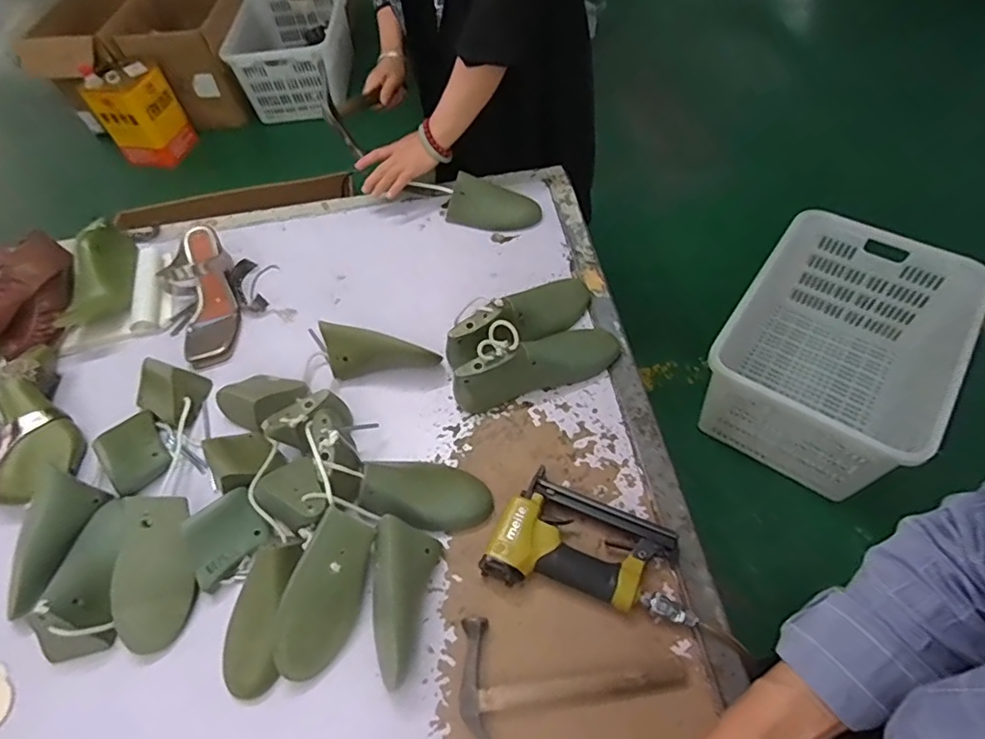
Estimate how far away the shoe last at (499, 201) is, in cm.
96.5
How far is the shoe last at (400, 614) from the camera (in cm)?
60.6
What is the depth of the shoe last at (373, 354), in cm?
79.2
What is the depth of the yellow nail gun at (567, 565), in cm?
63.2
